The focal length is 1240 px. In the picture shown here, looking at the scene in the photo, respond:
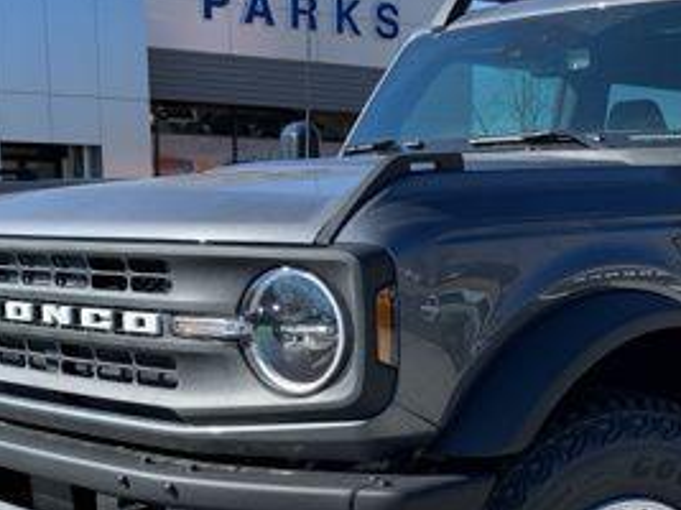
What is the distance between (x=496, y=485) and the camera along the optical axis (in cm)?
248

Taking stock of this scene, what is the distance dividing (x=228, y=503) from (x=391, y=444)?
1.07ft

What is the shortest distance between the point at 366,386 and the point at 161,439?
1.65ft

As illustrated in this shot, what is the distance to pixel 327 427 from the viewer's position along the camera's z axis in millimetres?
2369

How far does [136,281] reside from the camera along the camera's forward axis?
8.85ft

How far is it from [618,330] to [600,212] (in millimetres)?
298

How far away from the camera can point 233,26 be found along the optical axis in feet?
98.5

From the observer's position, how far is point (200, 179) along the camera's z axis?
325 cm

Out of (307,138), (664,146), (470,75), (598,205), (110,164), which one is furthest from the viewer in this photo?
(110,164)

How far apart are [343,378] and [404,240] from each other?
290mm

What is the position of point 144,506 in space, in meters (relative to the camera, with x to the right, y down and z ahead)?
(-0.39, 0.51, 2.54)

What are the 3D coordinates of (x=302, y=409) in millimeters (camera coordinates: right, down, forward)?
(-73, 295, 2385)

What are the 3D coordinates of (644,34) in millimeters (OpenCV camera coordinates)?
(896, -654, 3665)

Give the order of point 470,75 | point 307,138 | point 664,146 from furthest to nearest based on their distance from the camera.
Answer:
point 307,138
point 470,75
point 664,146

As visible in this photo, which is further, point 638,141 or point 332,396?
point 638,141

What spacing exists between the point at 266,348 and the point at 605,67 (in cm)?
169

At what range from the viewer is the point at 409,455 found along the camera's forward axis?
2.42m

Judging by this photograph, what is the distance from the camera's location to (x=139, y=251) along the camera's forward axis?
2650 mm

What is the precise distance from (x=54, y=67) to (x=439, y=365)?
26.1m

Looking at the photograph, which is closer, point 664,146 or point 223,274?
point 223,274

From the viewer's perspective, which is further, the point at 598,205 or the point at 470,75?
the point at 470,75

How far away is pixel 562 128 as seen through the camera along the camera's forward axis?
3560 mm

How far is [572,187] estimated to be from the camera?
2758 mm
